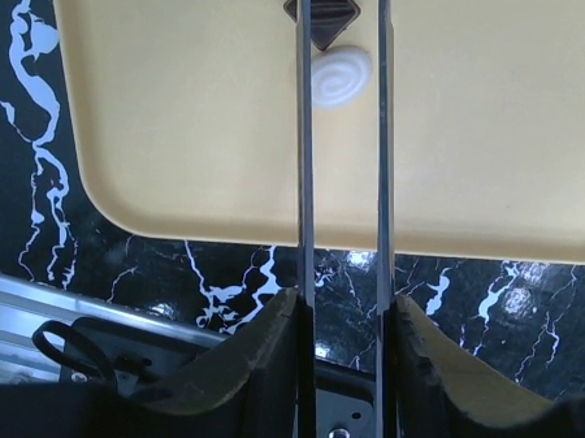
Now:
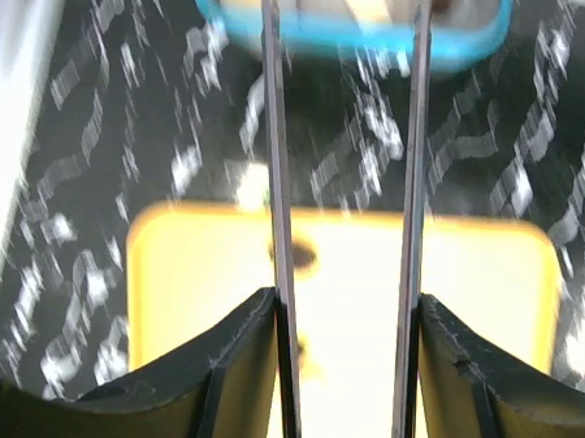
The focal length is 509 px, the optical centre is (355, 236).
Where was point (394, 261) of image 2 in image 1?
out of view
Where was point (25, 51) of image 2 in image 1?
out of view
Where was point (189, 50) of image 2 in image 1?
out of view
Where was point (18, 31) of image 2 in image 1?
out of view
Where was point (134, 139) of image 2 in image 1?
out of view
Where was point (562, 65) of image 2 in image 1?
out of view
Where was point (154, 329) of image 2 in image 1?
out of view
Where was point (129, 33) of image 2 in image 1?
out of view
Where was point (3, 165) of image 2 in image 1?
out of view
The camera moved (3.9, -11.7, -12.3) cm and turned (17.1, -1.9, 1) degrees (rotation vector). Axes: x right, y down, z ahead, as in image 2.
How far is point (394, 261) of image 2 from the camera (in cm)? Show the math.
Same point in image 1: out of view, so can't triangulate
Depth ≈ 36.9 cm
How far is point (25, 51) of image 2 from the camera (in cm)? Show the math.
Same point in image 1: out of view, so can't triangulate
Depth ≈ 34.5 cm
